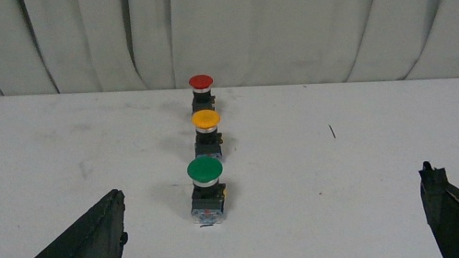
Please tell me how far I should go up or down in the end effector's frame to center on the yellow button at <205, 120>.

7.3 inches down

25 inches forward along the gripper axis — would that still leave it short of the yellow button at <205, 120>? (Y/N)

N

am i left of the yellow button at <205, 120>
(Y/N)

N

